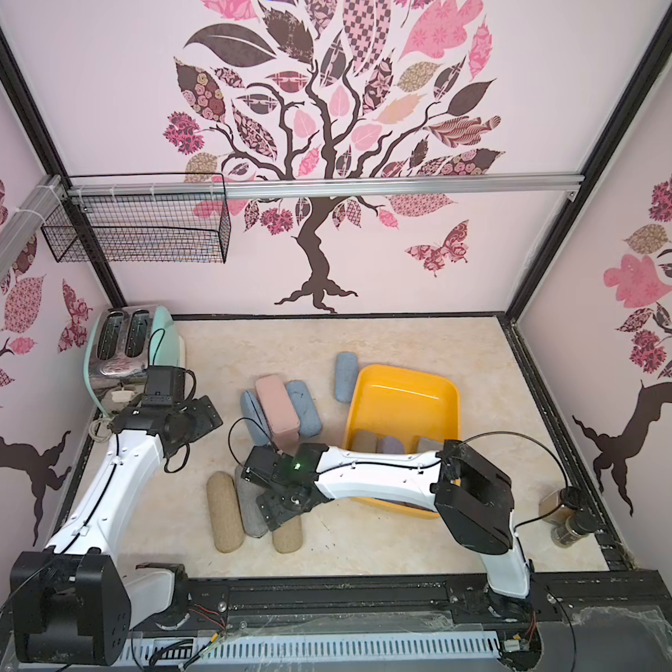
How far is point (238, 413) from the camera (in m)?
1.023
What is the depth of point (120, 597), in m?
0.439
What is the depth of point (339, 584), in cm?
78.6
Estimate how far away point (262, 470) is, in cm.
65.8
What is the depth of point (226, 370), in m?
1.117
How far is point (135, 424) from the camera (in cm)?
56.9
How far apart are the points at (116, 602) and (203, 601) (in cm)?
37.7
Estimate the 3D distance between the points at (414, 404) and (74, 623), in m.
0.840
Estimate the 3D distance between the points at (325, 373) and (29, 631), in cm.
81.0
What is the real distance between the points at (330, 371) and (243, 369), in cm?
24.1
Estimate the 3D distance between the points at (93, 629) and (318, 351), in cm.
84.5
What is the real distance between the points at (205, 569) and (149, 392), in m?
0.398
